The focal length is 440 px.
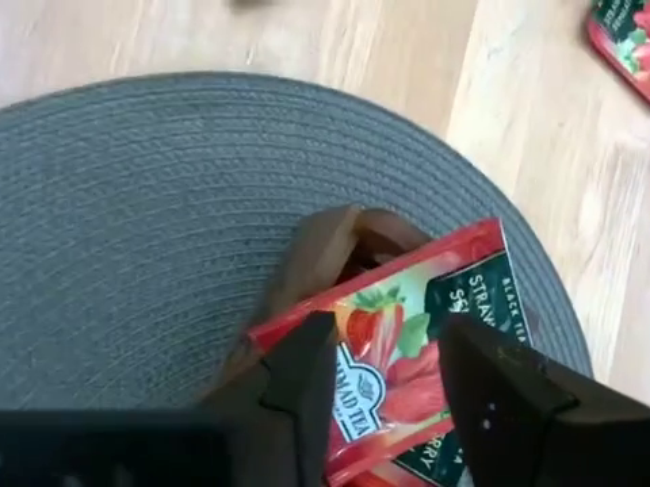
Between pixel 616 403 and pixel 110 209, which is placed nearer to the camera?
pixel 616 403

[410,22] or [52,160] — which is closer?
[52,160]

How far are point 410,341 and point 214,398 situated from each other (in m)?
0.074

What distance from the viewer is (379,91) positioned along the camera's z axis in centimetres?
19.2

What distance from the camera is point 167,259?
0.526 feet

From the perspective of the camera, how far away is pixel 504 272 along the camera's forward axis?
130mm

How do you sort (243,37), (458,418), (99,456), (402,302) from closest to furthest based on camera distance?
(99,456) < (458,418) < (402,302) < (243,37)

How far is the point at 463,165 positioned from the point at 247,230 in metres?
0.107

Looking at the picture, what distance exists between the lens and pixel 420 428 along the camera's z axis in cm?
12.7

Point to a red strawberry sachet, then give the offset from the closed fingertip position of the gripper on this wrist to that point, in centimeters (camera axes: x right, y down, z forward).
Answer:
(404, 345), offset (0.7, 1.0, 1.6)

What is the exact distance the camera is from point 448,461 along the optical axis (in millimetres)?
133

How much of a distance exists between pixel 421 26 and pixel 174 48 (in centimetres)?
11.0

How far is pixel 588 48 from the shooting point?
0.774ft

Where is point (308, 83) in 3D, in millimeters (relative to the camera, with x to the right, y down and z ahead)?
(-7, -66, 181)

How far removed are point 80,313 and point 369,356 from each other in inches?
3.90

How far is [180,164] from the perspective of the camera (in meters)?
0.163

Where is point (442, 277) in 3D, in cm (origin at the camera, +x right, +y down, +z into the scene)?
(3.4, 1.0, 12.6)

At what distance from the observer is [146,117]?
0.160 meters
